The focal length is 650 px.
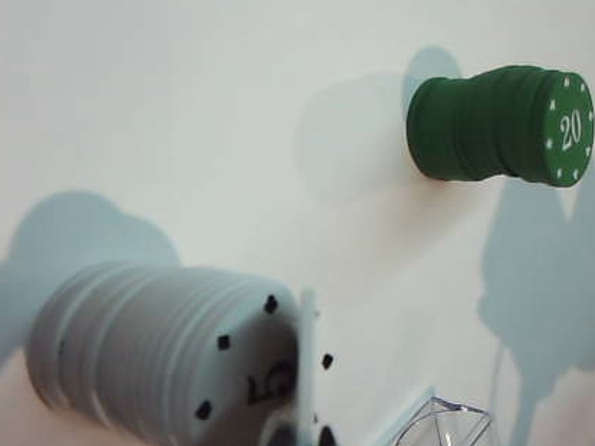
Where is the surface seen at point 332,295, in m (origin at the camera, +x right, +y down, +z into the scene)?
(0.012, 0.024, 0.218)

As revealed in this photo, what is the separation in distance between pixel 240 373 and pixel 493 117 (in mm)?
129

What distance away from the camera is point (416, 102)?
9.21 inches

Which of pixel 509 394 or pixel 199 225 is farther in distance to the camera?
pixel 509 394

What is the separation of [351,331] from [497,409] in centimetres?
12.2

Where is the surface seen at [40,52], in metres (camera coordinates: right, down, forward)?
(-0.055, -0.037, 0.145)

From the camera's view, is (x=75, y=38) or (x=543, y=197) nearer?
(x=75, y=38)

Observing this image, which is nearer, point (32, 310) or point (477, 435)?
point (32, 310)

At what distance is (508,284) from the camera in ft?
0.99

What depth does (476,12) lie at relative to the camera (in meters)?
0.26

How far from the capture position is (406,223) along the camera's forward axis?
0.791 feet

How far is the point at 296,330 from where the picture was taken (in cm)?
13.5

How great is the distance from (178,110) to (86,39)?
28 mm

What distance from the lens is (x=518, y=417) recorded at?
1.060 feet

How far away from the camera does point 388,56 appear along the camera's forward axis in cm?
22.4

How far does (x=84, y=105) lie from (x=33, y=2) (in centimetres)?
2.4

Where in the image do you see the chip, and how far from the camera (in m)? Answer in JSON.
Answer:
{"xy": [165, 353], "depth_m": 0.123}

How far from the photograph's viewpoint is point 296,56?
0.20 meters
